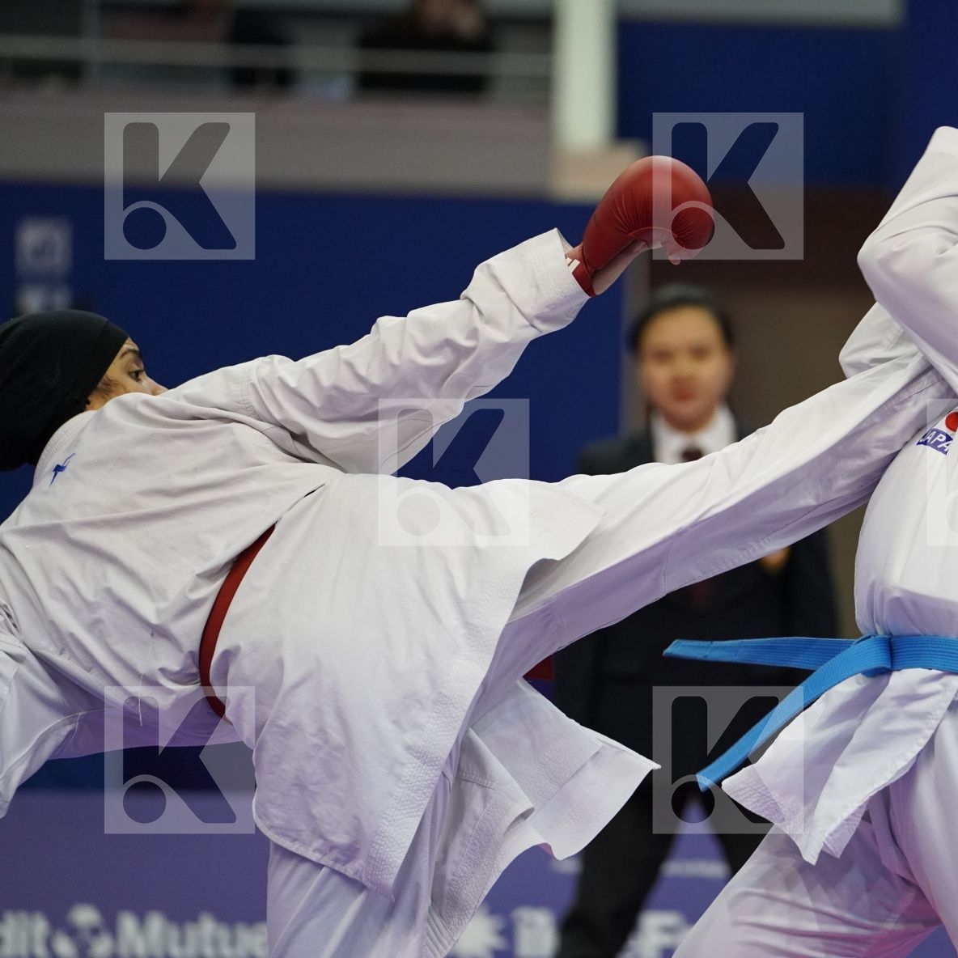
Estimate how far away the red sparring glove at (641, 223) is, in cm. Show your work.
Opposite edges: (571, 272), (713, 209)
True span ~ 18.7 cm
Span in the image = sqrt((713 - 571)**2 + (272 - 209)**2) = 155 px
Focal length ~ 7050 px
Distance from the camera = focal length * true span / span in the image = 7050 * 18.7 / 155 = 850.5 cm
